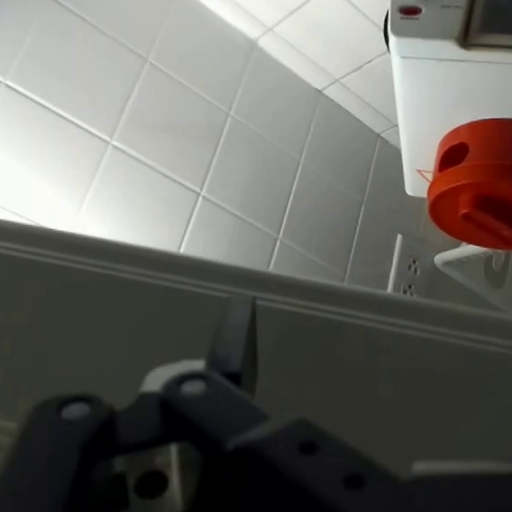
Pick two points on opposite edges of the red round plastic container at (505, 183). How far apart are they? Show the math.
True size ≈ 10.9 cm
Edge pixels: (499, 248), (506, 119)
Apparent size = √((506 - 499)² + (248 - 119)²) = 129 px
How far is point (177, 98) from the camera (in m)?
0.74
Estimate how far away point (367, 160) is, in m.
0.90
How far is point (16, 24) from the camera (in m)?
0.64
